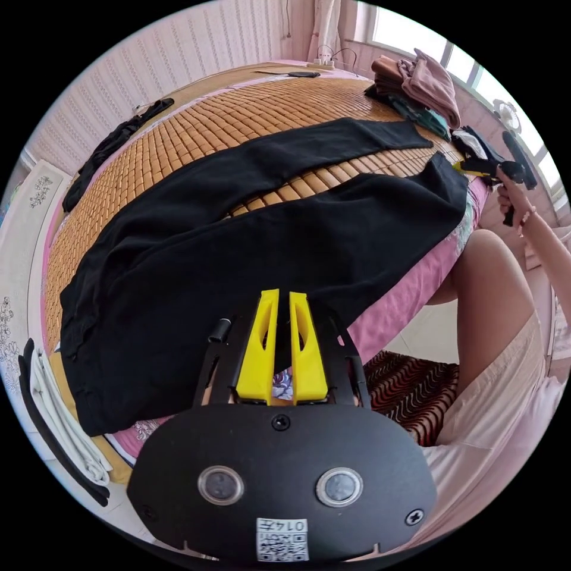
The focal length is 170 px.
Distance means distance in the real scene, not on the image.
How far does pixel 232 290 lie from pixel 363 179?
0.864ft

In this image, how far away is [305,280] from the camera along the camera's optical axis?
20.3 centimetres

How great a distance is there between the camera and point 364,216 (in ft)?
0.721

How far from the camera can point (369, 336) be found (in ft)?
0.664

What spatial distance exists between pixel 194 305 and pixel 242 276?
72 millimetres

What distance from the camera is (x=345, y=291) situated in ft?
0.654

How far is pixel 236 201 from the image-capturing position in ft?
0.742

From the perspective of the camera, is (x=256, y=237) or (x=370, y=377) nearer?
(x=256, y=237)

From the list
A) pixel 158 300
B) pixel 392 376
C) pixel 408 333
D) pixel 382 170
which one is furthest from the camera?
pixel 408 333

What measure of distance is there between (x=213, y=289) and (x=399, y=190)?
323 millimetres

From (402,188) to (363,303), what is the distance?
0.211 metres

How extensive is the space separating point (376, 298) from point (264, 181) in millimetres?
243

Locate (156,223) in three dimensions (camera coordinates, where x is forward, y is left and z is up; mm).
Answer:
(208, 213, 109)

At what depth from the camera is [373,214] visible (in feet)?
0.731

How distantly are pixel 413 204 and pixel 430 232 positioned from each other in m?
0.058

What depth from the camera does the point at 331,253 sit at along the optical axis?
20.7 cm

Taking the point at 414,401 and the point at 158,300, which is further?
the point at 414,401

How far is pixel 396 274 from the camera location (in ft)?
0.666

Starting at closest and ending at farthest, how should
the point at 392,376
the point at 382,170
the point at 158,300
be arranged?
the point at 158,300 < the point at 382,170 < the point at 392,376

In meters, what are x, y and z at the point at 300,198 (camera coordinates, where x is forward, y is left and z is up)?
(0.231, -0.019, 0.140)

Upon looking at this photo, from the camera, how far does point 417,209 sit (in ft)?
0.733

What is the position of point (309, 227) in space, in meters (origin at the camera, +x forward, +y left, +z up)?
(0.210, -0.029, 0.083)

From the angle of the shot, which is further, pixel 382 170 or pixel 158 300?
pixel 382 170
